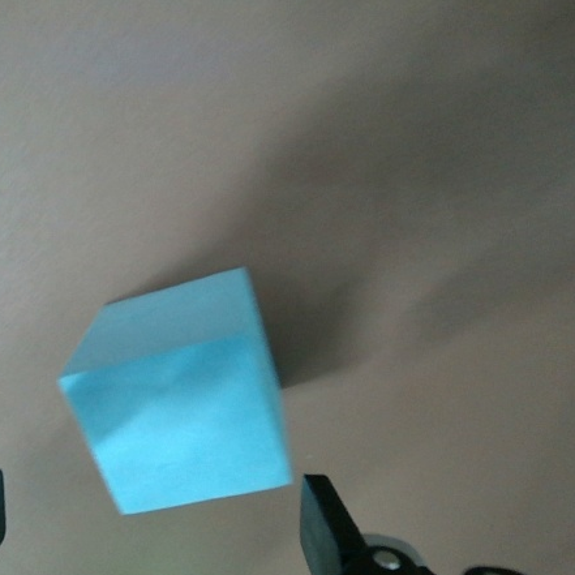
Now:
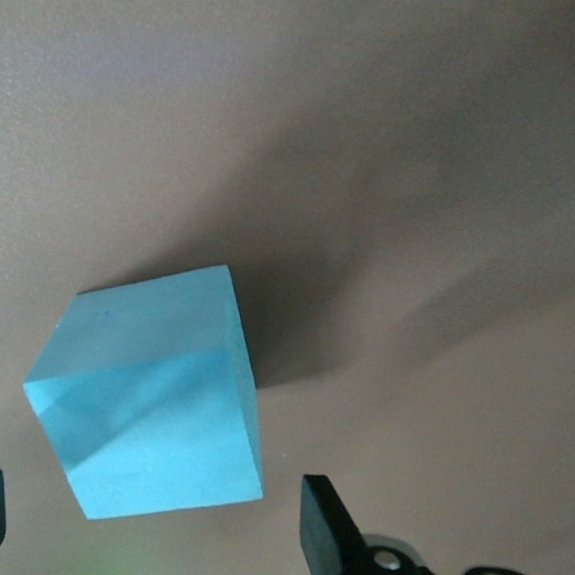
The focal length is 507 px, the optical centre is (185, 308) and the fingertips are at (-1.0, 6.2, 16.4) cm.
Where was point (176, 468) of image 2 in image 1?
[203, 457]
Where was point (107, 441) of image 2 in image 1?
[137, 432]
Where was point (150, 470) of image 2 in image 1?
[179, 460]
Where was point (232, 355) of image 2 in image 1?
[251, 343]
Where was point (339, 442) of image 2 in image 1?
[359, 441]
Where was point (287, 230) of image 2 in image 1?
[298, 231]
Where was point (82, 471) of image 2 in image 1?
[115, 464]
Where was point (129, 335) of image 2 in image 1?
[154, 332]
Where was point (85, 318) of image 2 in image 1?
[112, 323]
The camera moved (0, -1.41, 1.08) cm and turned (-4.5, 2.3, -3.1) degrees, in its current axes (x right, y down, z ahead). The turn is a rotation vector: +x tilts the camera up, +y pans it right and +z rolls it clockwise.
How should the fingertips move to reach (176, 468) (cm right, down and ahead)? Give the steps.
Same point in image 1: (203, 457)
Lens distortion: small
Corrected for the turn = (203, 457) rotated by (4.5, -2.3, 3.1) degrees = (176, 415)
Parallax in y = 415 - 468 = -53 px
Pixels from centre = 415 - 308 = 107 px
Depth = (focal length * move down - pixels from centre * move ahead) / parallax = (507 * (-1.41) - 107 * 1.08) / (-53) = (-714.87 - 115.56) / (-53) = -830.43 / (-53) = 15.7 cm
Right of the camera = (x - centre x) * depth / focal length = (176 - 185) * 15.7 / 507 = -0.3 cm
Down from the camera = (y - centre y) * depth / focal length = (468 - 308) * 15.7 / 507 = 5.0 cm
From the fingertips = (right, down, depth) - fingertips = (-0.3, 5.0, 15.7) - (-1.0, 6.2, 16.4) = (0.7, -1.2, -0.7) cm
Between the fingers? maybe
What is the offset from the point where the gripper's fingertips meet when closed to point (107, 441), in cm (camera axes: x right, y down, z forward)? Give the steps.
Same point in image 1: (137, 432)
Lens distortion: small
Corrected for the turn = (137, 432) rotated by (4.5, -2.3, 3.1) degrees = (112, 388)
Parallax in y = 388 - 441 = -53 px
Pixels from centre = 388 - 308 = 80 px
Depth = (focal length * move down - pixels from centre * move ahead) / parallax = (507 * (-1.41) - 80 * 1.08) / (-53) = (-714.87 - 86.4) / (-53) = -801.27 / (-53) = 15.1 cm
Right of the camera = (x - centre x) * depth / focal length = (107 - 185) * 15.1 / 507 = -2.3 cm
Down from the camera = (y - centre y) * depth / focal length = (441 - 308) * 15.1 / 507 = 4.0 cm
From the fingertips = (right, down, depth) - fingertips = (-2.3, 4.0, 15.1) - (-1.0, 6.2, 16.4) = (-1.3, -2.2, -1.3) cm
Between the fingers? no
